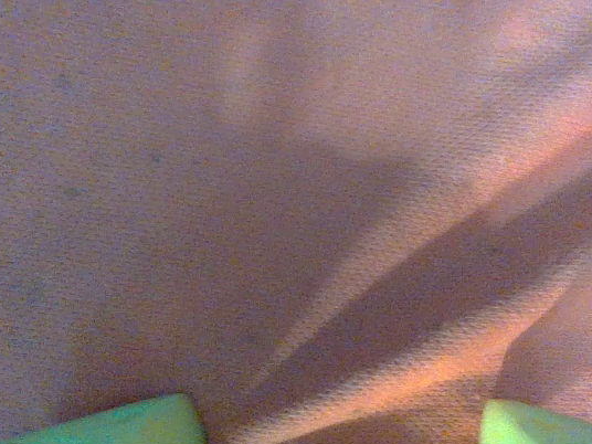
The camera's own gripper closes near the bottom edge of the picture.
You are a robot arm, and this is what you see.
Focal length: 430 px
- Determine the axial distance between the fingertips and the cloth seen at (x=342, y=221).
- 1.7 centimeters
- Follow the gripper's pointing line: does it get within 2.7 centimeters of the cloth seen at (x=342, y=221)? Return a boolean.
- false
